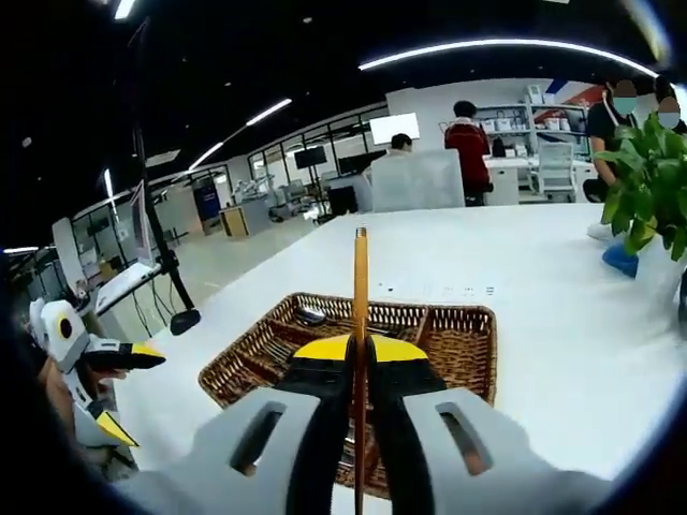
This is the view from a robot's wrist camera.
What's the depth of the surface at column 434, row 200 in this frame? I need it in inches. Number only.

38.6

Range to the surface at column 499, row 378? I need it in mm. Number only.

204

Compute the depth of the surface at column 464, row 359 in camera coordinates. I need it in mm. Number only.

242

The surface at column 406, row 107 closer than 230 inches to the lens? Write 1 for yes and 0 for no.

1

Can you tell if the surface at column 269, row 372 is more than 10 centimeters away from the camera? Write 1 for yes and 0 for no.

1

